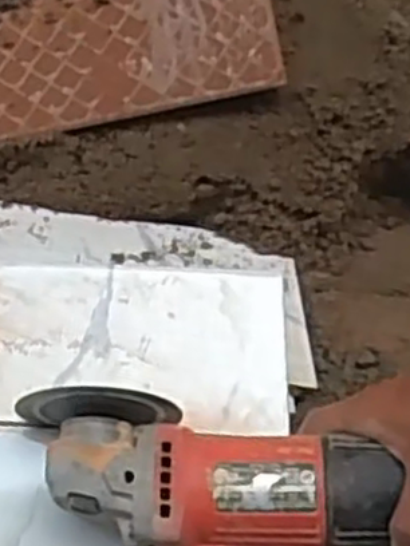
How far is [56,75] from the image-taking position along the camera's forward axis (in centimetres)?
75.7

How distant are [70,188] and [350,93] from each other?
249 mm

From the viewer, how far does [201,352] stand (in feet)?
1.882

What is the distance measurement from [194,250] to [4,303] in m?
0.237

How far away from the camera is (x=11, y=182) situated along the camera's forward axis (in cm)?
76.0

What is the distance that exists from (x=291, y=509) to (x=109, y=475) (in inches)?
3.71

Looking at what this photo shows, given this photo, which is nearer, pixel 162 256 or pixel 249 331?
pixel 249 331

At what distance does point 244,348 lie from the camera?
57.9 centimetres

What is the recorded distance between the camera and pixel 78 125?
2.483 feet

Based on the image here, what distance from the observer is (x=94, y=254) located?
74.3cm

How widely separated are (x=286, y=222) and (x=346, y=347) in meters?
0.121

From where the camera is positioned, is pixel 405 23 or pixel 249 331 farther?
pixel 405 23

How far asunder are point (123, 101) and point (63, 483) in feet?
1.218

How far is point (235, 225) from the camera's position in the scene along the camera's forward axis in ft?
2.592

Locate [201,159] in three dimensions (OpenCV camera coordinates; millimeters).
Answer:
(-3, -96, 769)

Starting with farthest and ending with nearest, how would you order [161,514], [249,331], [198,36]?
[198,36] → [249,331] → [161,514]

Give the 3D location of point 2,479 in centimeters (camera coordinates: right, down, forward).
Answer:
(-11.9, 12.1, 52.8)

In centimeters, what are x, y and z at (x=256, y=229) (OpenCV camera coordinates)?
(4.3, -3.8, 79.0)

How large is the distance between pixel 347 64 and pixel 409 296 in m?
0.201

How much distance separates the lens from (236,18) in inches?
29.77

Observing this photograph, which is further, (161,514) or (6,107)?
(6,107)

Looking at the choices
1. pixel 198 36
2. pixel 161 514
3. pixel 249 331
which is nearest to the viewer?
pixel 161 514

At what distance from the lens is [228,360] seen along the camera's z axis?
57.4cm
